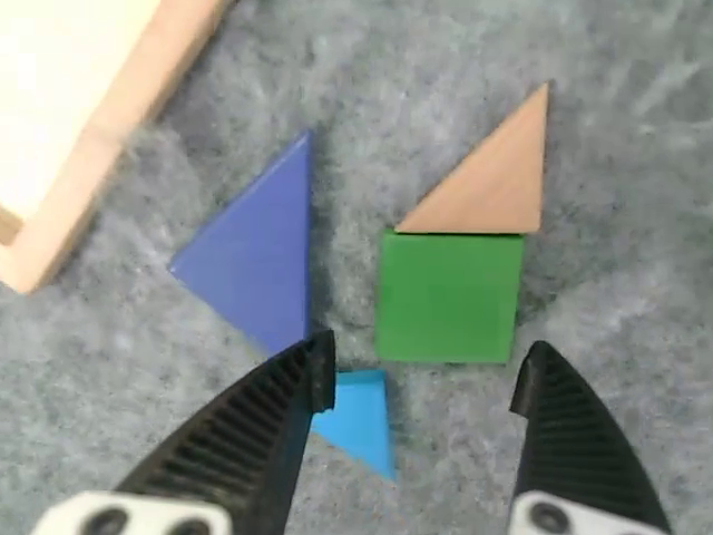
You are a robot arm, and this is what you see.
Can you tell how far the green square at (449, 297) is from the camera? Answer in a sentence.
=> Seen from the camera, the green square at (449, 297) lies at a depth of 12.9 centimeters.
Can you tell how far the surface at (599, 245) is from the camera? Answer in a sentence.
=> Seen from the camera, the surface at (599, 245) lies at a depth of 13.3 centimeters.
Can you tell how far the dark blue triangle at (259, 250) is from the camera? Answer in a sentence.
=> Seen from the camera, the dark blue triangle at (259, 250) lies at a depth of 12.5 centimeters.
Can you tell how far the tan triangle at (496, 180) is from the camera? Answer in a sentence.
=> Seen from the camera, the tan triangle at (496, 180) lies at a depth of 12.1 centimeters.
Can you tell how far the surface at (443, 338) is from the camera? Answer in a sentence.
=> Seen from the camera, the surface at (443, 338) lies at a depth of 13.2 centimeters.
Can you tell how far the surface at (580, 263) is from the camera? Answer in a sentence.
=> Seen from the camera, the surface at (580, 263) lies at a depth of 13.5 centimeters.
